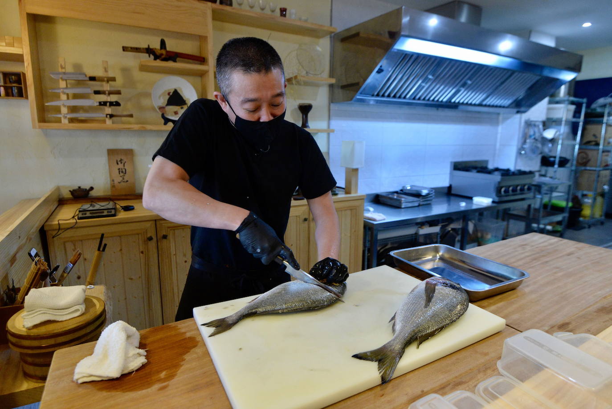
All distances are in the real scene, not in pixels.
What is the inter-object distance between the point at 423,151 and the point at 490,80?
108 centimetres

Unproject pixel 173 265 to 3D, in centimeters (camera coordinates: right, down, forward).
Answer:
(-96, 44, 254)

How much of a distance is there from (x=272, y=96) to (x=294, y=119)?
227 centimetres

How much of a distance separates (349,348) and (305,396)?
8.7 inches

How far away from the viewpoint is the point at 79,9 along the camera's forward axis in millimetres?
2277

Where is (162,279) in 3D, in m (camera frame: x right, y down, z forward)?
(-1.03, 0.54, 2.53)

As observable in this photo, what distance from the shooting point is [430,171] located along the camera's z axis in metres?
4.50

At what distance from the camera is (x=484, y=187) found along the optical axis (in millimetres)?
4082

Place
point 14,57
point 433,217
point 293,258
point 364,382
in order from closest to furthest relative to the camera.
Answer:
point 364,382 → point 293,258 → point 14,57 → point 433,217

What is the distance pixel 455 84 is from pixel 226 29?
98.6 inches

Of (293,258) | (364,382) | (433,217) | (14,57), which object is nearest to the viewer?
(364,382)

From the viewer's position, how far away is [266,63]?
4.09ft

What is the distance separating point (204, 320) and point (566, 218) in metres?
6.17

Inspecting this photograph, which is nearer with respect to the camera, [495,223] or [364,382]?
[364,382]

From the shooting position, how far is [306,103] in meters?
3.51

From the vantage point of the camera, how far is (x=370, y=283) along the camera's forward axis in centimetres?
140

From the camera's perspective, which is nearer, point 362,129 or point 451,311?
point 451,311

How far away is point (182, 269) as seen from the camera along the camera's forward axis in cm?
258

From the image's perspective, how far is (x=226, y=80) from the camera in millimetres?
1304

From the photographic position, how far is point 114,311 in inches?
95.0

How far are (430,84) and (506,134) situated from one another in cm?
223

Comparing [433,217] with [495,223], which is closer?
[433,217]

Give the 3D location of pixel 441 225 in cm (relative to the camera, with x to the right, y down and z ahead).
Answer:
(140, 21, 362)
